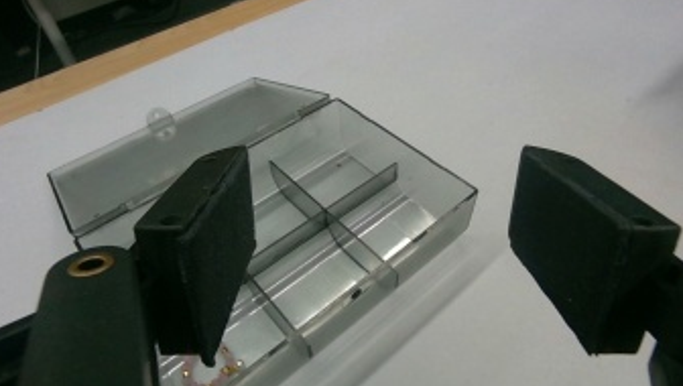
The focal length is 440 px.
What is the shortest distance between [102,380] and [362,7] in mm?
521

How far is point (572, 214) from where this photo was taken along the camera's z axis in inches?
3.30

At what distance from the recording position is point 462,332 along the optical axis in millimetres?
233

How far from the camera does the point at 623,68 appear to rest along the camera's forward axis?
0.398 metres

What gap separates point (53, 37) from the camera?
1.457m

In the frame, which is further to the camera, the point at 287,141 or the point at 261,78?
the point at 261,78

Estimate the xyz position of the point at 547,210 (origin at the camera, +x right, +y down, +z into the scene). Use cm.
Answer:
(4.4, 0.4, 9.2)

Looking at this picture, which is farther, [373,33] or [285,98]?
[373,33]

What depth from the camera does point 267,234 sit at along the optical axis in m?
0.283

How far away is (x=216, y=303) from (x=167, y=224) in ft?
0.061

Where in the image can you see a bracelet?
(210, 374)

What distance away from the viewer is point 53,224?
30.2 centimetres

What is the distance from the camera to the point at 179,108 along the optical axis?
38.8 cm

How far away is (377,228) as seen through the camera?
0.917ft

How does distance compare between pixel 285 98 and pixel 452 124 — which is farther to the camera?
pixel 285 98

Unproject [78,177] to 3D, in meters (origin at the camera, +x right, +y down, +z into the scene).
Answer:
(-0.194, -0.011, 0.328)

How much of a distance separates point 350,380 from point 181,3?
7.261 ft

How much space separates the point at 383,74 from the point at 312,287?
234mm
